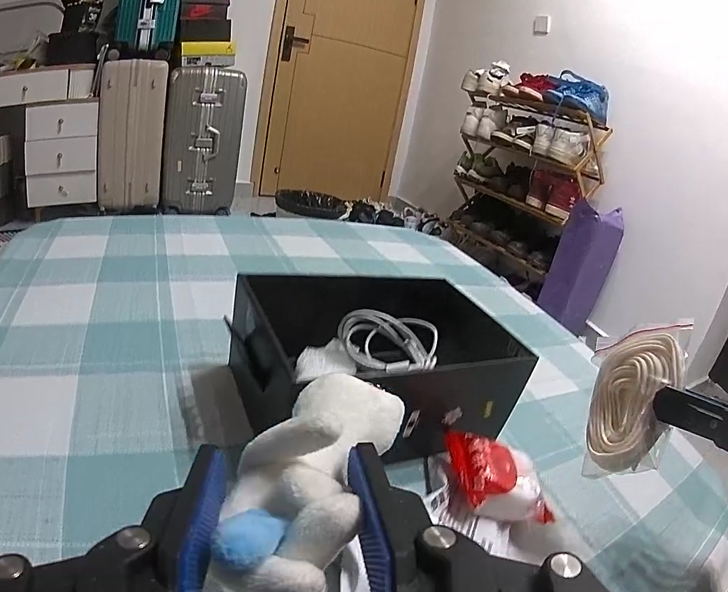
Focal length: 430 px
Pixel (595, 488) and pixel (556, 64): distance (metres)? Just the number.
1.97
What distance separates pixel (170, 418) from the camera (metres)? Just the number.
0.24
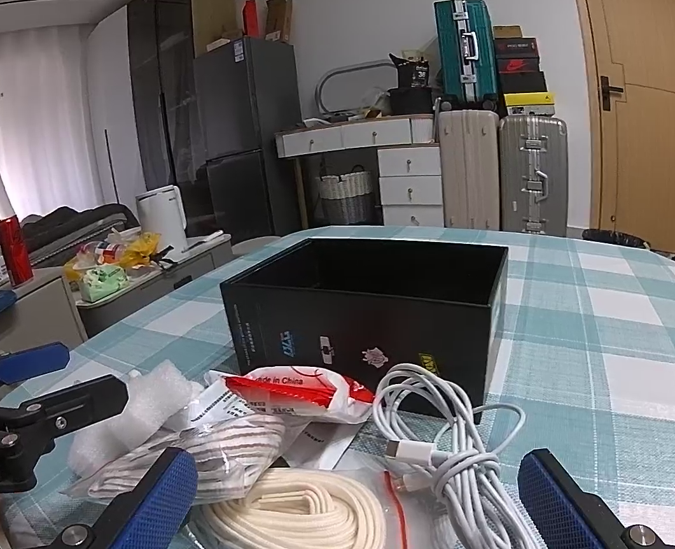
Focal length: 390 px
Pixel (198, 490) and pixel (254, 85): distance (metres)? Just the number.
2.50
What distance separates pixel (175, 128) from the camera (metres)? Just the number.
2.64
